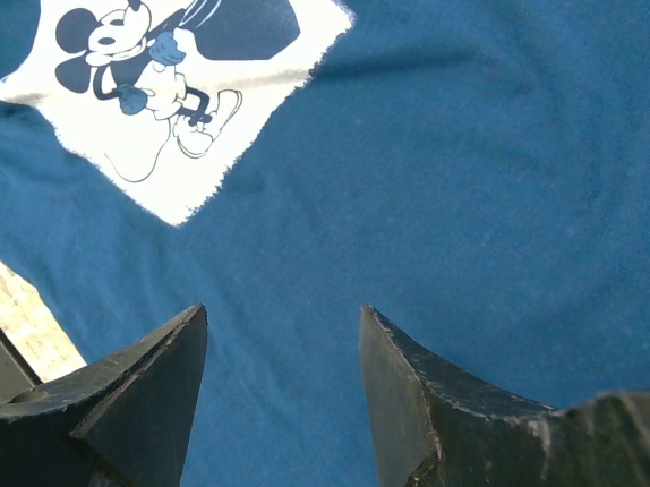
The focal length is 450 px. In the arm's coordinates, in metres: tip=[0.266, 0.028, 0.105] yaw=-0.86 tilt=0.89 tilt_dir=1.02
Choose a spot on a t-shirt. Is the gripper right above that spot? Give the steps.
T-shirt: at (276, 159)
Spot straight below the gripper: (351, 289)
Offset right in the image: about -0.041 m
Offset up in the image: about 0.071 m
Image right, in the arm's axes = (cos(yaw), sin(yaw)) = (cos(-0.86), sin(-0.86)) = (0.652, -0.758)
Image up, in the arm's axes = (-sin(yaw), cos(yaw)) = (0.758, 0.652)
Move = offset right * image right + offset up * image up = -0.041 * (0.652, -0.758) + 0.071 * (0.758, 0.652) = (0.027, 0.077) m
Target = tip + move = (0.266, 0.028) + (0.027, 0.077) = (0.293, 0.105) m
Length of the move = sqrt(0.027^2 + 0.077^2) = 0.082 m
Lined up (within 0.02 m)? 0.082 >= 0.02, so no
